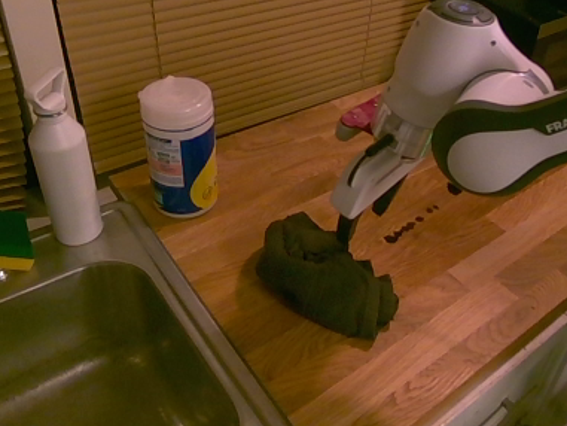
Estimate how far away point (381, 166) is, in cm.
67.2
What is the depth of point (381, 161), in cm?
67.7
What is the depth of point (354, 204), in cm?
68.2
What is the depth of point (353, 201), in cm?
68.2
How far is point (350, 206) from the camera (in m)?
0.687
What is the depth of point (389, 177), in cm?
71.8
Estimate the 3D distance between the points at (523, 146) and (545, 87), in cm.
11.6
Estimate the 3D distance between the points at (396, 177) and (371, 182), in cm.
8.4
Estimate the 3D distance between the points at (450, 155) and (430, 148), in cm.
12.8
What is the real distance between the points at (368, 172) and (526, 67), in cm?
20.2
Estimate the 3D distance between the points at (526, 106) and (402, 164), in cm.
23.2
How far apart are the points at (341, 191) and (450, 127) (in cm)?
17.7
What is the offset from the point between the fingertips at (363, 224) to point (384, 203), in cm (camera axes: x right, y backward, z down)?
3.0, -1.7, -2.7
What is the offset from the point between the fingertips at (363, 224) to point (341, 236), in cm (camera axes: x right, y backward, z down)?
-3.1, 3.6, 1.0
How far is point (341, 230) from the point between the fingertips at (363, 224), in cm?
5.4
